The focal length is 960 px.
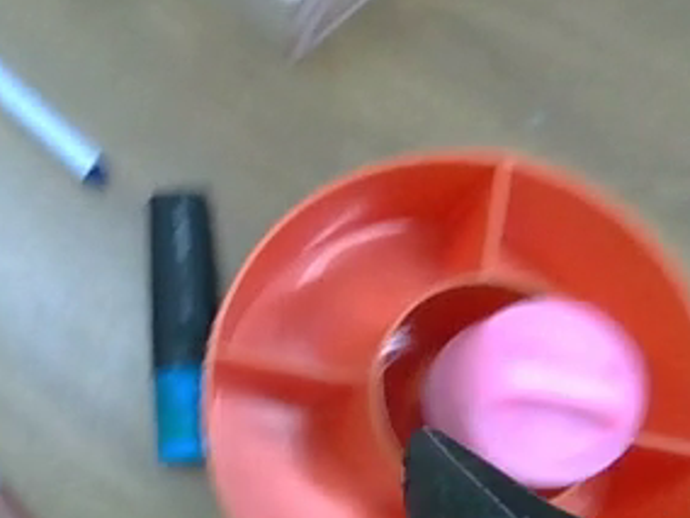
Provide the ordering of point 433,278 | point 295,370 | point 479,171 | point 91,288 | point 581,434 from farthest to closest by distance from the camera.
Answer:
point 91,288, point 433,278, point 479,171, point 295,370, point 581,434

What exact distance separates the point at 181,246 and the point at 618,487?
0.18 meters

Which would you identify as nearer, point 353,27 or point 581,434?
point 581,434

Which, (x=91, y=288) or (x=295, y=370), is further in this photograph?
(x=91, y=288)

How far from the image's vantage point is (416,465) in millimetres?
141

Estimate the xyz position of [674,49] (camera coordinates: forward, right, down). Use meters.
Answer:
(0.425, 0.135, -0.086)

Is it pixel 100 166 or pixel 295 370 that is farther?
pixel 100 166

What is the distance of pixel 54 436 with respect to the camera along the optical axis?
0.35m

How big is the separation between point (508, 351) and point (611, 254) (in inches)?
4.24

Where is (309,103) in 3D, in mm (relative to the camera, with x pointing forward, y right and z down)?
(402, -16, -64)

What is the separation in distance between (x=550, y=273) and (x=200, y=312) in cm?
12.6

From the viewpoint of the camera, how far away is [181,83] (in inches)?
15.68

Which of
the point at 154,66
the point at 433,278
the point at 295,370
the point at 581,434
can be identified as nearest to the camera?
the point at 581,434

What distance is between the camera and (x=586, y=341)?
0.717 feet

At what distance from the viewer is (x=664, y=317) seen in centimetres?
30.2

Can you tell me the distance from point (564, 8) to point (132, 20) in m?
0.18

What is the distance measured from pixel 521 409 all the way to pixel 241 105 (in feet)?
0.73

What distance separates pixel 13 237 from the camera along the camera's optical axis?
1.218 feet

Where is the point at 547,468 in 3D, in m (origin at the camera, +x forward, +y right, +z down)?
(0.216, 0.044, 0.046)

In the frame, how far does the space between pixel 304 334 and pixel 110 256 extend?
0.11 meters

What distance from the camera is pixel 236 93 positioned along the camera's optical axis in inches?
15.73

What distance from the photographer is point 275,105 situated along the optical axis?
400mm

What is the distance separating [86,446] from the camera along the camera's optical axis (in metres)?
0.35
